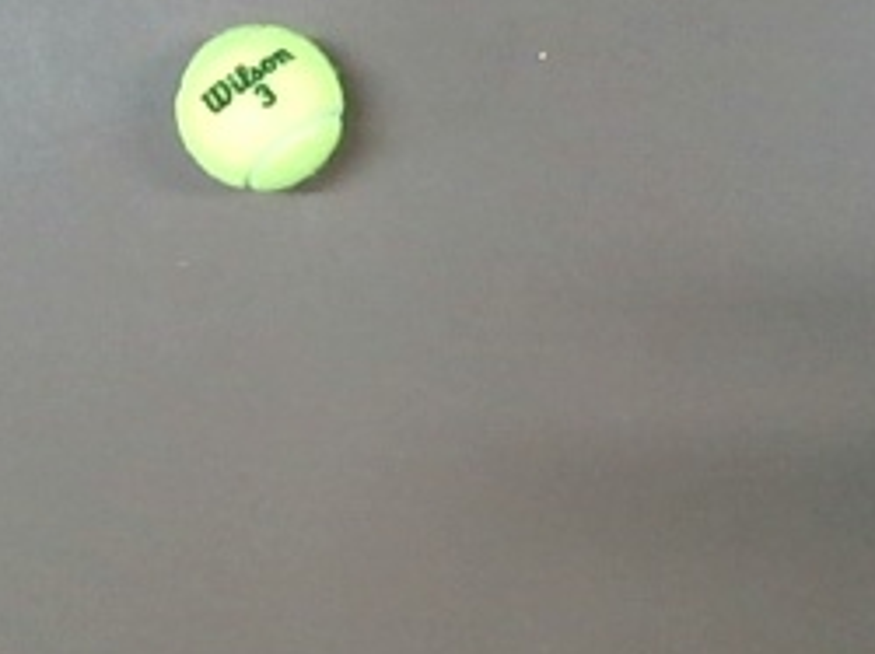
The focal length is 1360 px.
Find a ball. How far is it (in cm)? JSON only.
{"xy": [260, 113], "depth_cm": 53.7}
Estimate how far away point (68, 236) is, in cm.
60.7
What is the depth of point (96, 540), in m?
0.620
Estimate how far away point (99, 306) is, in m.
0.610
